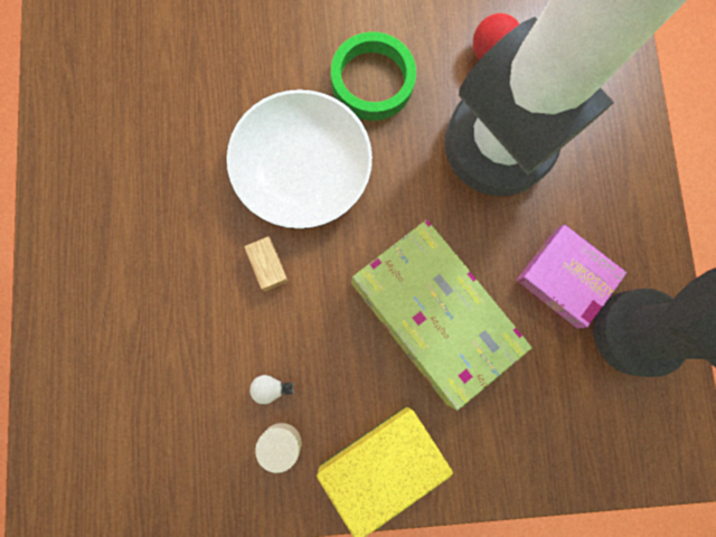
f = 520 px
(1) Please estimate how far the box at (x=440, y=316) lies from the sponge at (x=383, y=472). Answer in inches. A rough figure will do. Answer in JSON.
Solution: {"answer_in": 6}
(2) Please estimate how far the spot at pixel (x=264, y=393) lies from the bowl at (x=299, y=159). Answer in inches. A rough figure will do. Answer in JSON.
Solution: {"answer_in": 10}
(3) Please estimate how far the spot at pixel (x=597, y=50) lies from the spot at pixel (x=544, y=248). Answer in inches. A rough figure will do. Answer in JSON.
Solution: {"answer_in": 10}
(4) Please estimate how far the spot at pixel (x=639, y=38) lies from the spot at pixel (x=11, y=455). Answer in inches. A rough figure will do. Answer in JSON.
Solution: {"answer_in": 27}
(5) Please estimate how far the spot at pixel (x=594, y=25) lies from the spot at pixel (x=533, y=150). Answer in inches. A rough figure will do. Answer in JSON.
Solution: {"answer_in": 5}
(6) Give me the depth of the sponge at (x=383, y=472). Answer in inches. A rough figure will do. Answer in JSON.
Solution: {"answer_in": 20}
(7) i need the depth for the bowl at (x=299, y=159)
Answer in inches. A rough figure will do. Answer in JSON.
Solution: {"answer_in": 23}
